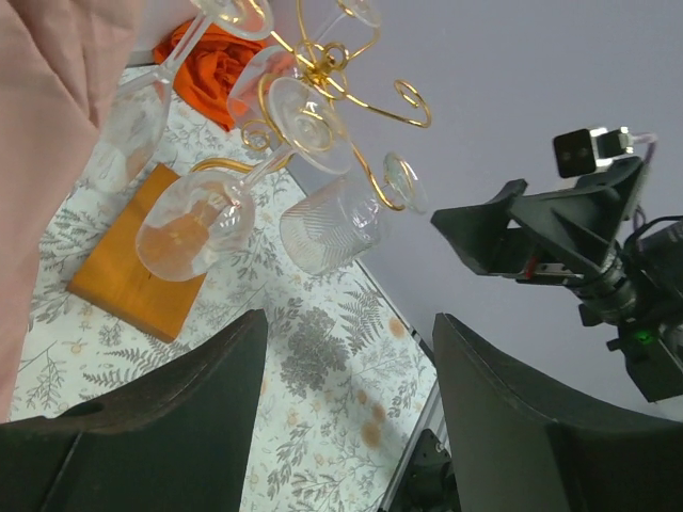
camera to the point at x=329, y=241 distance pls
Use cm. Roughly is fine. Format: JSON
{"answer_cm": 38}
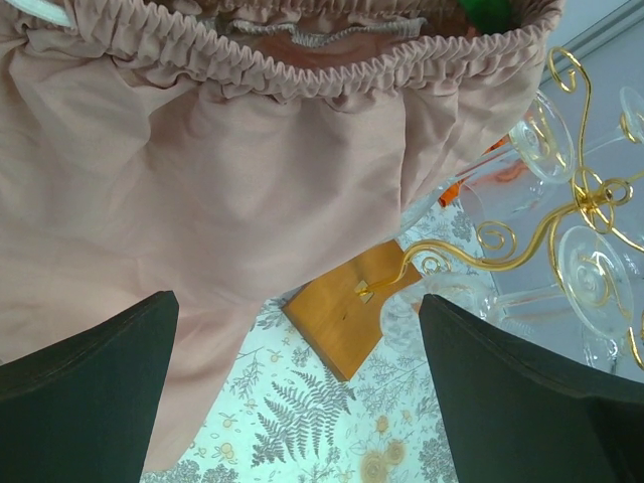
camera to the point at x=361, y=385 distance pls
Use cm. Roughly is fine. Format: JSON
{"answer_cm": 55}
